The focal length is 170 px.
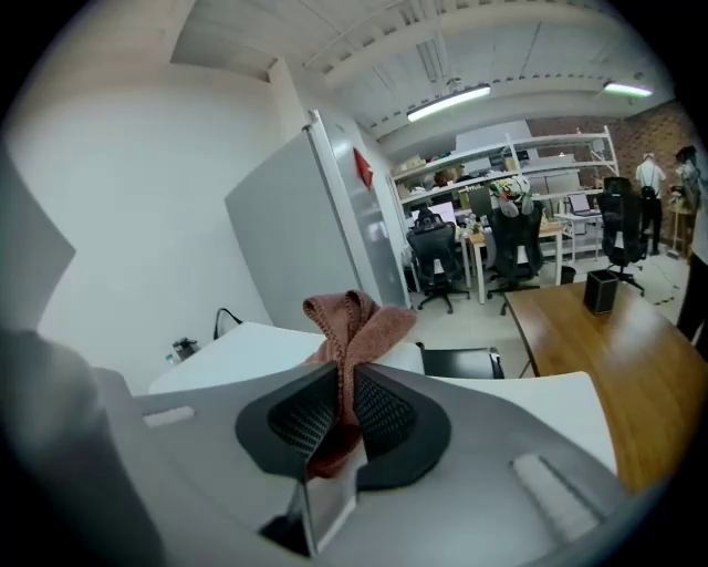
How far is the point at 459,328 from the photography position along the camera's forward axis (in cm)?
150.1

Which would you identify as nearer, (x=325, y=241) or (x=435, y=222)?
(x=325, y=241)

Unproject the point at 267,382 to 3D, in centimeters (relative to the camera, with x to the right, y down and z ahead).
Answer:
(-4.0, 4.9, 6.8)

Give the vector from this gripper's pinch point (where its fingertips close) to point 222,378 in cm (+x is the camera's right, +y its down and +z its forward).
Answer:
(-18.3, 9.2, 8.5)

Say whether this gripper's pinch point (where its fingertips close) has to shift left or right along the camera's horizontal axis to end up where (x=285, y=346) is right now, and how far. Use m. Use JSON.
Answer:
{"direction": "left", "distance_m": 0.094}

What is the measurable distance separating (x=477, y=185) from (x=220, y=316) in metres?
3.230

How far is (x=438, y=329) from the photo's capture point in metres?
1.615

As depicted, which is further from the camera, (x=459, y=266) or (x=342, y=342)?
(x=459, y=266)

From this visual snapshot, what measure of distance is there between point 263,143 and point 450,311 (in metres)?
2.356

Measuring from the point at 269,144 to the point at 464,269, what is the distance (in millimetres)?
2547

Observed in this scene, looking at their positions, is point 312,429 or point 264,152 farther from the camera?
point 264,152

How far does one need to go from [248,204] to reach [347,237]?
17.65 inches

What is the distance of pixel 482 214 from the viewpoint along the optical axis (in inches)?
67.82

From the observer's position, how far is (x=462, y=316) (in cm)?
163.4

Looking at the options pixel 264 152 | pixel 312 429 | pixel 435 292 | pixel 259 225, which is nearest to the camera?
pixel 312 429

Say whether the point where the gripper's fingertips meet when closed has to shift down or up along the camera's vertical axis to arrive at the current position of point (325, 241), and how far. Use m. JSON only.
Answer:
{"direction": "up", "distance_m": 0.176}

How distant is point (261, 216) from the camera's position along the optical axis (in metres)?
0.570

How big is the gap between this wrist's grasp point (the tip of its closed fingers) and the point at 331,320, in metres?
0.027

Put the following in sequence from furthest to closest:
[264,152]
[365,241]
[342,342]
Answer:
[264,152] → [365,241] → [342,342]

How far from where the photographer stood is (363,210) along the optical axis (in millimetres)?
515

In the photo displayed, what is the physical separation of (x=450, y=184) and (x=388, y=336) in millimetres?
3083

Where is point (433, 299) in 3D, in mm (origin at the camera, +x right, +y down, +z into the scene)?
(1111, 253, 2119)

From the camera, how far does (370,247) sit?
0.505 meters

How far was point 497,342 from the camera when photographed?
1.148 m

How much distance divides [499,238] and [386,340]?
1814 millimetres

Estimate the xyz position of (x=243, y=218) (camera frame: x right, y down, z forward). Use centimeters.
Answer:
(-44.7, -26.0, 60.6)

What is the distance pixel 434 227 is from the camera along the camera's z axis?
1.644 m
